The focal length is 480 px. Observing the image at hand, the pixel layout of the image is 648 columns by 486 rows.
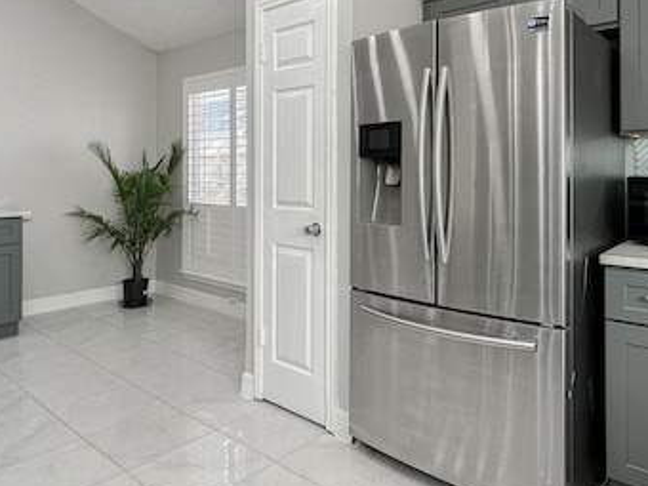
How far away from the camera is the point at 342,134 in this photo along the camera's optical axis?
2330mm

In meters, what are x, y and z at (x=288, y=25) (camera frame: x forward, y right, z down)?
(2.49, -0.18, -1.18)

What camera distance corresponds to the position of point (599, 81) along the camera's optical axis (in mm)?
1794

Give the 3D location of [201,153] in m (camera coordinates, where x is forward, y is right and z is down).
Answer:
(4.87, -1.17, -0.92)

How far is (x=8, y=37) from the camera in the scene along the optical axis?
172 inches

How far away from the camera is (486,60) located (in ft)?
5.52

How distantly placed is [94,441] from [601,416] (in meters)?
2.30

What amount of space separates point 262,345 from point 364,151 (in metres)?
1.32

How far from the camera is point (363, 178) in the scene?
2.26 m

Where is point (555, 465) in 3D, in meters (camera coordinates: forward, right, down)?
(1.74, 0.82, 0.75)

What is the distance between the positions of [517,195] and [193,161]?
3890 millimetres

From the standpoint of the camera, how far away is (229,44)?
14.4 feet

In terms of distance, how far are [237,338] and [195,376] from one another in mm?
726

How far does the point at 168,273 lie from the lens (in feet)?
17.7

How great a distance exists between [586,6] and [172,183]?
13.9ft

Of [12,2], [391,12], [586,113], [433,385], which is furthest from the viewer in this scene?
[12,2]

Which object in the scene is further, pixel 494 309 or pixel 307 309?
pixel 307 309

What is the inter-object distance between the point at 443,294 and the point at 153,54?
4.62 m

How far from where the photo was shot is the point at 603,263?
5.79 feet

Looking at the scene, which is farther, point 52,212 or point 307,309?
point 52,212

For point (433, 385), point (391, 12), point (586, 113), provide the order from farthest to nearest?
point (391, 12), point (433, 385), point (586, 113)

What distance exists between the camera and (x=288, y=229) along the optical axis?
8.77ft

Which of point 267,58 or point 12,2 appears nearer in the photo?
point 267,58
